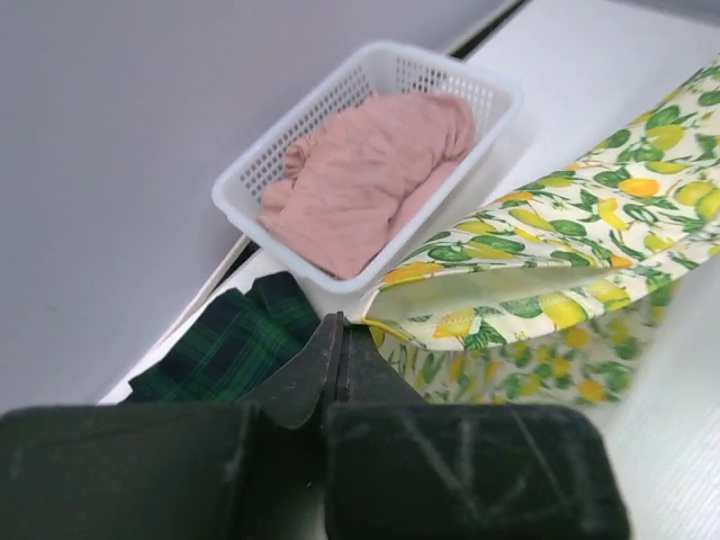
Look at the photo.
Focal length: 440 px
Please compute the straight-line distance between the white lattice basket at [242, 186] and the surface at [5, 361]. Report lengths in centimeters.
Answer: Best guess: 32.4 cm.
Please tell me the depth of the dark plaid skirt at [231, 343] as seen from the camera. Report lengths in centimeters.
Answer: 51.6 cm or so.
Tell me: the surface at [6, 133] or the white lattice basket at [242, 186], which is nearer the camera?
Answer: The surface at [6, 133] is the nearer one.
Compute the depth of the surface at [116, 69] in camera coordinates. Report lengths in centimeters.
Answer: The camera is 39.2 cm from the surface at [116, 69].
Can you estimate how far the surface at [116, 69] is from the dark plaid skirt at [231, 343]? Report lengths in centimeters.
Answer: That's roughly 30.0 cm.
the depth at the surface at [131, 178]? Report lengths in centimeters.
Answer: Somewhere near 46.0 cm.
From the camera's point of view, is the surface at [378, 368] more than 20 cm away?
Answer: No
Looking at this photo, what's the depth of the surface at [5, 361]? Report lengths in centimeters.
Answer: Depth: 47.1 cm.
